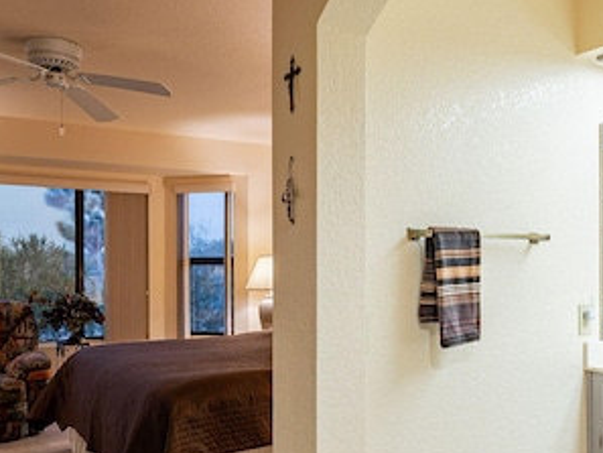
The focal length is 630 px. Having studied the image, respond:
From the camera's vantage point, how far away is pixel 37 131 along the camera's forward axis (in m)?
5.53

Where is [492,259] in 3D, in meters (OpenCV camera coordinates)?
(0.77, 0.13, 2.46)

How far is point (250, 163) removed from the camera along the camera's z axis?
664 centimetres

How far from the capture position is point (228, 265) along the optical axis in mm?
6704

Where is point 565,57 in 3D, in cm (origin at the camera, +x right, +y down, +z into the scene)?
(117, -74, 273)

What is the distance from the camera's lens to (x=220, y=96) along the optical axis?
190 inches

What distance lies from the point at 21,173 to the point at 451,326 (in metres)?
5.28

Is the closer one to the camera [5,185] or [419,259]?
[419,259]

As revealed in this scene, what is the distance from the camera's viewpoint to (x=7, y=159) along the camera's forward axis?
565 cm

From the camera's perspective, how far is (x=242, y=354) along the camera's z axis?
4.13 meters

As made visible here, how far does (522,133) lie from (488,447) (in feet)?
4.25

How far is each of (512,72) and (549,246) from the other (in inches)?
29.4

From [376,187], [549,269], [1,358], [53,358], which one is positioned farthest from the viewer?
[53,358]

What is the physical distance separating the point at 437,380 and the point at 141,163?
4323mm

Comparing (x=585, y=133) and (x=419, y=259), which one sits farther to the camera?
(x=585, y=133)

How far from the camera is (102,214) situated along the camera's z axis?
22.6 feet

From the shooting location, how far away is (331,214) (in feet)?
6.41

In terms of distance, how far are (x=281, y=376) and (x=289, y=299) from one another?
266 mm

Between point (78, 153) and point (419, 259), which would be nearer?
point (419, 259)

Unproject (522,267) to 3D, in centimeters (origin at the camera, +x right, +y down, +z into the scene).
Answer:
(92, 17, 253)

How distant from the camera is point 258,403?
333 cm

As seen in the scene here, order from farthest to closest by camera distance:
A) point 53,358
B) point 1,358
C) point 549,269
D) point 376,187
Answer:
point 53,358 → point 1,358 → point 549,269 → point 376,187

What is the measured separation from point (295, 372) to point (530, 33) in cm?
173
